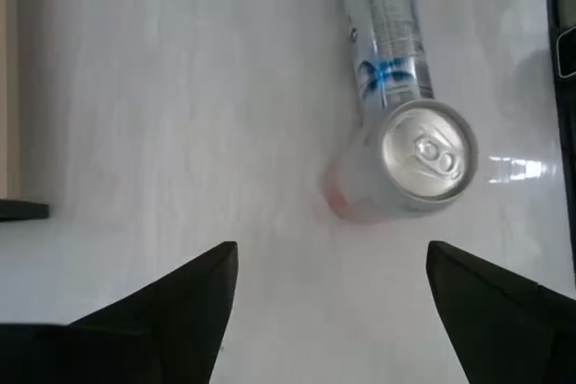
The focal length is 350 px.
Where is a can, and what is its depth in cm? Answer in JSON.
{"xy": [399, 176], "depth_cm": 17.3}
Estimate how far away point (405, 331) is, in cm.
28.8
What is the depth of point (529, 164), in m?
0.322
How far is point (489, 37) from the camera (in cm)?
33.3
